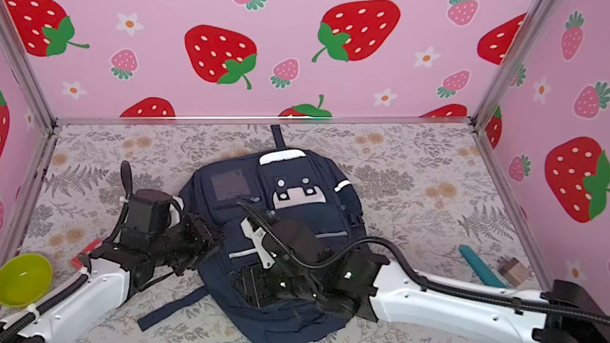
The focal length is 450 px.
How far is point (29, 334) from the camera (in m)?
0.457
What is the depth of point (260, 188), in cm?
101.7
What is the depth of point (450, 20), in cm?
105.7
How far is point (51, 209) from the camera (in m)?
1.064
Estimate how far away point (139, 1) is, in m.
1.019
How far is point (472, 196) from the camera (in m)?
1.093
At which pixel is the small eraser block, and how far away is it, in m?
(517, 273), 0.934 m
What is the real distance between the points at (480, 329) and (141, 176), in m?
0.825
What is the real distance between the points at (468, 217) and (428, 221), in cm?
10.0
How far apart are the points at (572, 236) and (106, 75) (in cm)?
111.7
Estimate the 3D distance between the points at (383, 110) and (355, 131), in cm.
11.3
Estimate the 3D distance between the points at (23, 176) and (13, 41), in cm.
34.2
